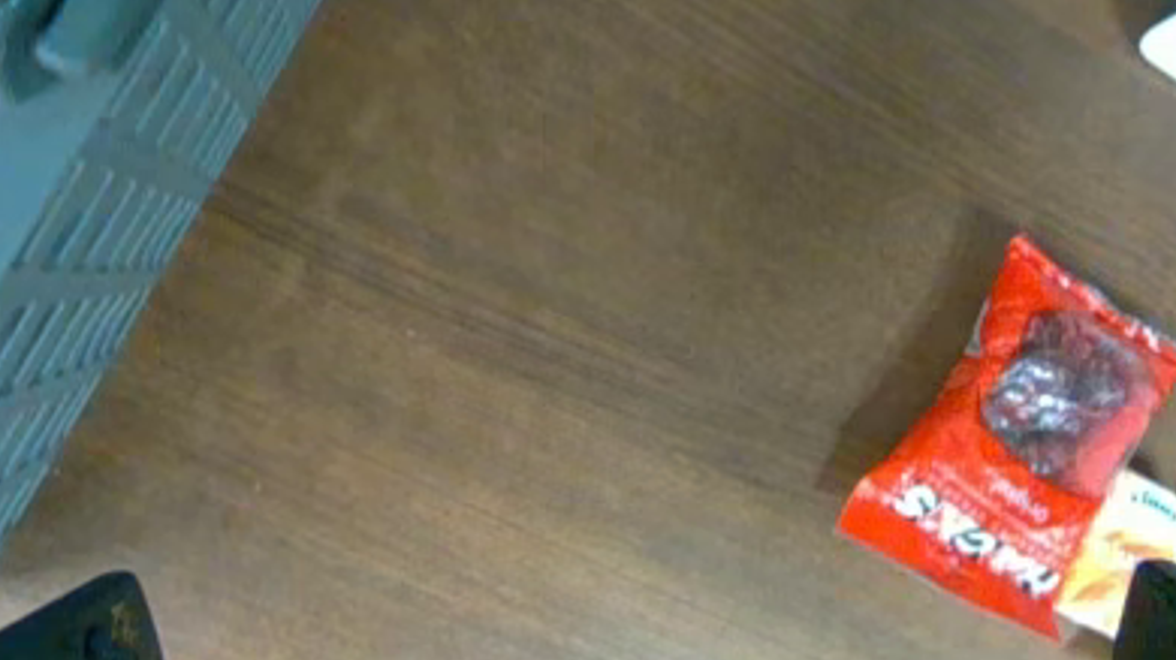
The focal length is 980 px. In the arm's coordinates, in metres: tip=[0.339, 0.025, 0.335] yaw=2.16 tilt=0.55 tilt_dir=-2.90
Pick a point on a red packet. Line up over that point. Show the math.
Red packet: at (981, 498)
Where the gripper would land: (484, 398)
Gap right in the picture ≈ 0.223 m
Gap up in the picture ≈ -0.046 m
Picture right, in the arm's axes = (cos(yaw), sin(yaw)) = (cos(2.16), sin(2.16)) = (-0.556, 0.831)
Picture up, in the arm's axes = (-sin(yaw), cos(yaw)) = (-0.831, -0.556)
Move = gap right * picture right + gap up * picture up = 0.223 * (-0.556, 0.831) + (-0.046) * (-0.831, -0.556) = (-0.086, 0.211) m
Goal = tip + move = (0.339, 0.025) + (-0.086, 0.211) = (0.253, 0.236) m
Length of the move = sqrt((-0.086)^2 + 0.211^2) = 0.228 m
Already lined up (within 0.02 m)? 0.228 >= 0.02, so no
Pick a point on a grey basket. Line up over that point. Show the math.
Grey basket: at (137, 52)
Where the gripper would land: (484, 398)
Gap right in the picture ≈ -0.071 m
Gap up in the picture ≈ 0.075 m
Picture right, in the arm's axes = (cos(yaw), sin(yaw)) = (cos(2.16), sin(2.16)) = (-0.556, 0.831)
Picture up, in the arm's axes = (-sin(yaw), cos(yaw)) = (-0.831, -0.556)
Move = gap right * picture right + gap up * picture up = -0.071 * (-0.556, 0.831) + 0.075 * (-0.831, -0.556) = (-0.023, -0.101) m
Goal = tip + move = (0.339, 0.025) + (-0.023, -0.101) = (0.316, -0.076) m
Length of the move = sqrt((-0.023)^2 + (-0.101)^2) = 0.104 m
Already lined up (within 0.02 m)? 0.104 >= 0.02, so no
